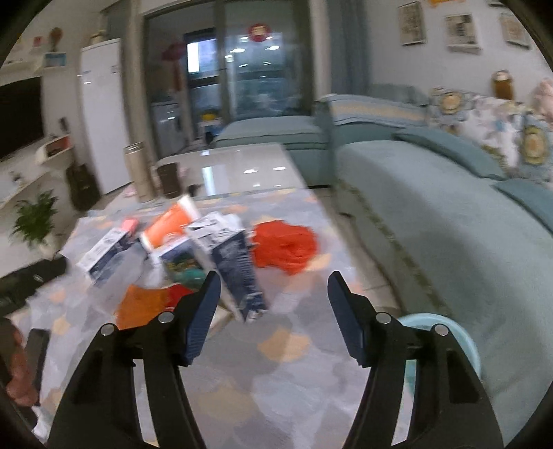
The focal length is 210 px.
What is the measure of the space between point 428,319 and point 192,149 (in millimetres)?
3636

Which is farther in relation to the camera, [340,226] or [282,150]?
[340,226]

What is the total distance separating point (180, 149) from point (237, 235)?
11.815ft

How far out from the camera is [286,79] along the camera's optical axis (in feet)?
6.808

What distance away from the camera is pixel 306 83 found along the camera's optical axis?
2034 mm

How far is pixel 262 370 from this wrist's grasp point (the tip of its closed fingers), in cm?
13.5

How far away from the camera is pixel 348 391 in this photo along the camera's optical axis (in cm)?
15.8

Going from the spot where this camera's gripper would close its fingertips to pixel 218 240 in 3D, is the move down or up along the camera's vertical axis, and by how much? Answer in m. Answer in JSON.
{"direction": "up", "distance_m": 0.023}

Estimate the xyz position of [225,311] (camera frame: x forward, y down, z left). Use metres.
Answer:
(0.239, 0.106, 0.063)

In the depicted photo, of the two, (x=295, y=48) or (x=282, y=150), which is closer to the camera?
(x=282, y=150)

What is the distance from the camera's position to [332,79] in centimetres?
184.3

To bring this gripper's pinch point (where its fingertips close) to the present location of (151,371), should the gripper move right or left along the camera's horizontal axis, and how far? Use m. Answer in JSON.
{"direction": "left", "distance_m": 0.041}

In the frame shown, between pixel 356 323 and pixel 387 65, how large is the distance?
95.09 inches

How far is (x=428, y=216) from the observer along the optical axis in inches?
18.22

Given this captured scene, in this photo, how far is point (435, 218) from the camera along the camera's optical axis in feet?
1.425

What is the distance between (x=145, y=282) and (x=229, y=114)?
2.304 m

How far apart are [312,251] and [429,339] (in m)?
0.234

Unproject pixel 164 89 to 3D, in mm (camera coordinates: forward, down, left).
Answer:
(2731, -2310, 1918)

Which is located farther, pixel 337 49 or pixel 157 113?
pixel 157 113

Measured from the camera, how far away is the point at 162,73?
2545 mm

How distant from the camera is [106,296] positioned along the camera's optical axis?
22.6 centimetres

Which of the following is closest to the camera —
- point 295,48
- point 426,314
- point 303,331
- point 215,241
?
point 215,241

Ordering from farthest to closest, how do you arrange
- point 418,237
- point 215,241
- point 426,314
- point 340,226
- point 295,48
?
point 295,48 → point 340,226 → point 418,237 → point 426,314 → point 215,241

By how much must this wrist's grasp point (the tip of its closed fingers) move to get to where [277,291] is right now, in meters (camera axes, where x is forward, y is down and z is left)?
(0.155, 0.056, 0.000)

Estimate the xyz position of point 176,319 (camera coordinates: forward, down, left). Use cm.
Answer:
(7.3, 3.8, 4.1)

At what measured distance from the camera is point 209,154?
0.996 m

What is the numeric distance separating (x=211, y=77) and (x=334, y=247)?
3.705m
